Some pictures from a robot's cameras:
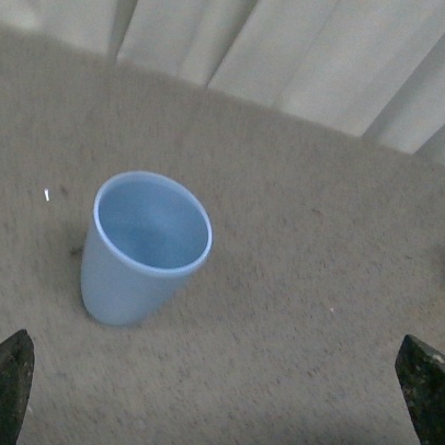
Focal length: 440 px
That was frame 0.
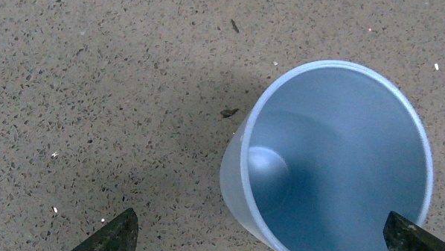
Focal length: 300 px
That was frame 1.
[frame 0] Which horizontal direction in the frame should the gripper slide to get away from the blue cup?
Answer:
Right.
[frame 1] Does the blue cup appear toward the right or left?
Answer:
Right.
